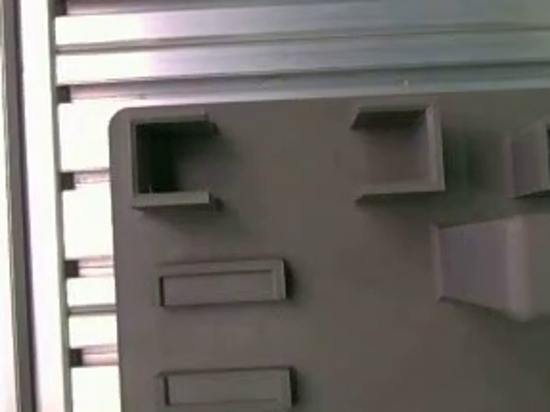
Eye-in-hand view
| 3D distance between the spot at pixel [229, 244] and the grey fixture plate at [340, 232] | 5 cm |
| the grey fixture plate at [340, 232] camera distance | 34 cm |
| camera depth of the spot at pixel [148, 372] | 33 cm |
